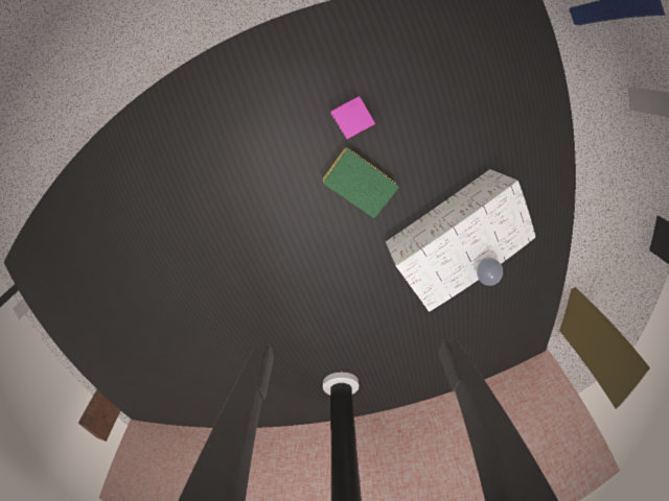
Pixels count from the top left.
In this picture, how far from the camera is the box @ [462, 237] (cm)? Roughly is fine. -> 35 centimetres
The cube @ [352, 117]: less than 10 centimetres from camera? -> nope
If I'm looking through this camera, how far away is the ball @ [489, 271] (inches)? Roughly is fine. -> 13 inches
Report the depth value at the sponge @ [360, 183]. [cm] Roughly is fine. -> 36 centimetres
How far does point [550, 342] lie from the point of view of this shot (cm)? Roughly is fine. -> 183 centimetres
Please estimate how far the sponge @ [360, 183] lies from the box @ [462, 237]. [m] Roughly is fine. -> 0.17 metres
